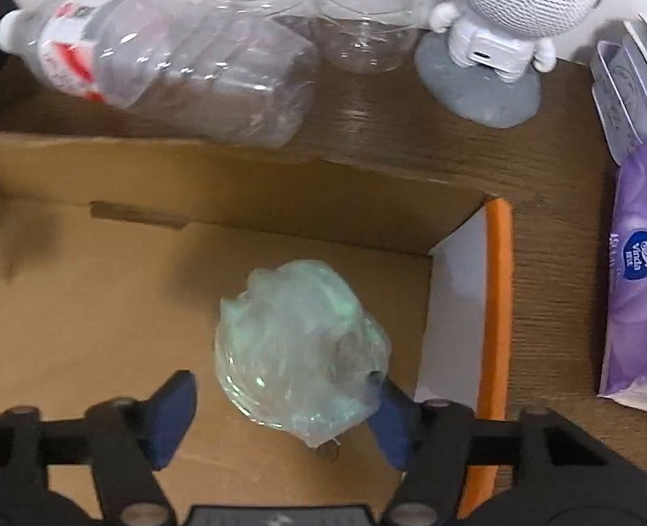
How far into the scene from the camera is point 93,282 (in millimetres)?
206

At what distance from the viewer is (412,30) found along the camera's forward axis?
24.1cm

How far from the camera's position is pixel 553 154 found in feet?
0.787

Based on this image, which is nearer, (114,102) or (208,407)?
(208,407)

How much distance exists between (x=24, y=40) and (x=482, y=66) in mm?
270

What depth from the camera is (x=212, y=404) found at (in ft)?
0.627

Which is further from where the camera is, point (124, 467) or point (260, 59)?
point (260, 59)

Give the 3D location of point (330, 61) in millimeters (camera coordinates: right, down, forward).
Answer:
(6, -119, 255)

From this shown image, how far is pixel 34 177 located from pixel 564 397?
0.923 feet

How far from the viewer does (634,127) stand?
0.673ft

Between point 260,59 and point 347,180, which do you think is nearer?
point 347,180

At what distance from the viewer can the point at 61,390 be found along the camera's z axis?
18.9 centimetres

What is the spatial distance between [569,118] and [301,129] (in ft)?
0.554

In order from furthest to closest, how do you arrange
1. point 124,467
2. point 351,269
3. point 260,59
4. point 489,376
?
point 351,269 → point 260,59 → point 489,376 → point 124,467

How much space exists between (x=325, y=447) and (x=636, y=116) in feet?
0.781

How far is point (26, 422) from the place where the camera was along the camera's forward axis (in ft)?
0.233

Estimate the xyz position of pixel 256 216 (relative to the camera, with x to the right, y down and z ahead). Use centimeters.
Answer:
(-3.0, -2.1, 20.1)

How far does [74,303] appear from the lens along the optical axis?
0.203m

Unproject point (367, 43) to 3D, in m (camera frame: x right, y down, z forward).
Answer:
(0.027, -0.125, 0.240)

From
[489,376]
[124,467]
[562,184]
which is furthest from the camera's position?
[562,184]

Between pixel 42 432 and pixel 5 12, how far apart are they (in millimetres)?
335

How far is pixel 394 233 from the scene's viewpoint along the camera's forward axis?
0.196m
